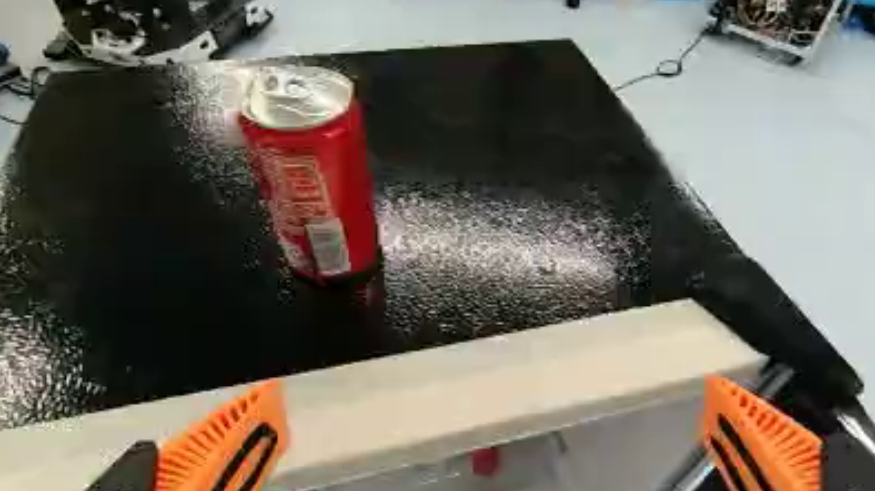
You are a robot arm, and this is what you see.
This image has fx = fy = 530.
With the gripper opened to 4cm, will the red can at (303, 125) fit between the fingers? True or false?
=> False.
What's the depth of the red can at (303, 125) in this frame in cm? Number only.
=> 24.5
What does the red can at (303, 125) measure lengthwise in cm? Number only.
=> 11.3
